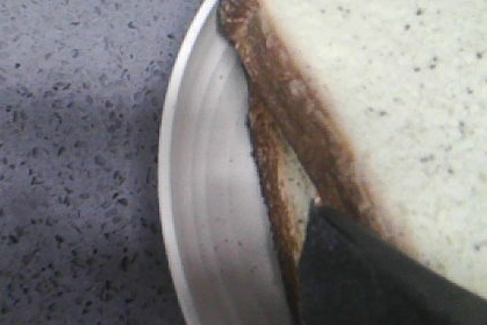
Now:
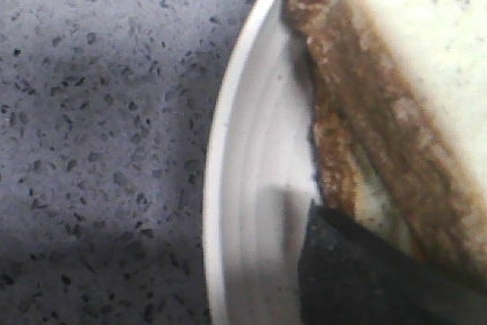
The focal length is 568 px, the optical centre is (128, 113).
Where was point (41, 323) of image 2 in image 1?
[40, 270]
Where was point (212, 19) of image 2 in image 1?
[169, 35]
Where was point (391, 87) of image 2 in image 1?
[289, 74]
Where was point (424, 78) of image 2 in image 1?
[313, 66]
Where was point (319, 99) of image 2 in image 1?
[251, 92]
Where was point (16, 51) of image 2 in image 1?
[17, 65]
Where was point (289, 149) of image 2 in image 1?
[232, 133]
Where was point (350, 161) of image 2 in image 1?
[272, 135]
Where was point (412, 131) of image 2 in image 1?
[304, 103]
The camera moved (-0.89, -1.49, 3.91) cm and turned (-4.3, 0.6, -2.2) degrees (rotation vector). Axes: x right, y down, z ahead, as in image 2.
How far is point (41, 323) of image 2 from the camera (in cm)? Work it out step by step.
Same point in image 1: (40, 270)
Lens distortion: small
Without the rotation = (40, 270) rotated by (4.3, -0.6, 2.2) degrees = (30, 222)
Disparity in y = 222 - 323 = -101 px
Pixels from centre = 222 - 113 = 109 px
Depth = (focal length * move down - pixels from centre * move ahead) / disparity = (568 * (-1.49) - 109 * 3.91) / (-101) = (-846.32 - 426.19) / (-101) = -1272.51 / (-101) = 12.6 cm
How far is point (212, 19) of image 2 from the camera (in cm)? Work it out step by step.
Same point in image 1: (169, 35)
Lens distortion: small
Without the rotation = (169, 35) rotated by (4.3, -0.6, 2.2) degrees = (167, -7)
Disparity in x = 167 - 212 = -45 px
Pixels from centre = 167 - 128 = 39 px
Depth = (focal length * move right - pixels from centre * move ahead) / disparity = (568 * (-0.89) - 39 * 3.91) / (-45) = (-505.52 - 152.49) / (-45) = -658.01 / (-45) = 14.6 cm
